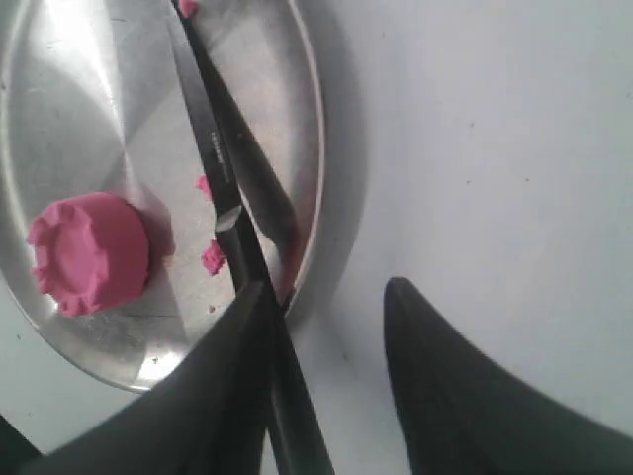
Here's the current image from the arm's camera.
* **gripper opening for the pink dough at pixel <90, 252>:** 6.3 cm
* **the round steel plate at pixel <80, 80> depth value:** 28.2 cm
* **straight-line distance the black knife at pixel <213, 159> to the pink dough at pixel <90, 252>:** 8.3 cm
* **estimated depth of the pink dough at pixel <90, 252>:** 25.2 cm
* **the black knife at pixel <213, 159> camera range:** 23.1 cm
